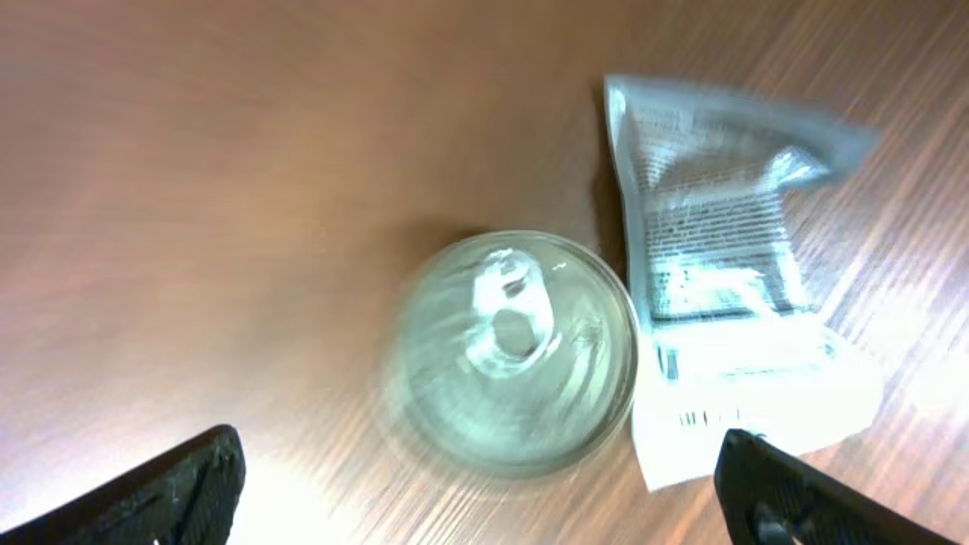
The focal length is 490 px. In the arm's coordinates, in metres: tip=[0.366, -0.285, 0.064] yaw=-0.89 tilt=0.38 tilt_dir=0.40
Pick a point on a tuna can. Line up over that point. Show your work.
Tuna can: pixel (517, 347)
Spot straight below the gripper: (456, 359)
Offset right in the image ≈ 0.020 m
Offset up in the image ≈ 0.004 m
Image right, in the arm's axes = (cos(yaw), sin(yaw)) = (cos(-0.89), sin(-0.89)) = (0.629, -0.777)
Image up, in the arm's axes = (-sin(yaw), cos(yaw)) = (0.777, 0.629)
Move = offset right × image right + offset up × image up = 0.020 × (0.629, -0.777) + 0.004 × (0.777, 0.629) = (0.016, -0.013) m
New position = tip + move = (0.366, -0.285) + (0.016, -0.013) = (0.382, -0.298) m
Length of the move = √(0.016² + (-0.013)²) = 0.021 m
Lined up already (within 0.02 m)? 0.021 ≥ 0.02, so no
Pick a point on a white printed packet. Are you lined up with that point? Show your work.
White printed packet: pixel (745, 362)
Spot straight below the gripper: (456, 359)
Offset right in the image ≈ 0.098 m
Offset up in the image ≈ -0.001 m
Image right, in the arm's axes = (cos(yaw), sin(yaw)) = (cos(-0.89), sin(-0.89)) = (0.629, -0.777)
Image up, in the arm's axes = (-sin(yaw), cos(yaw)) = (0.777, 0.629)
Move = offset right × image right + offset up × image up = 0.098 × (0.629, -0.777) + (-0.001) × (0.777, 0.629) = (0.061, -0.077) m
New position = tip + move = (0.366, -0.285) + (0.061, -0.077) = (0.427, -0.362) m
Length of the move = √(0.061² + (-0.077)²) = 0.098 m
Lined up (within 0.02 m)? 0.098 ≥ 0.02, so no
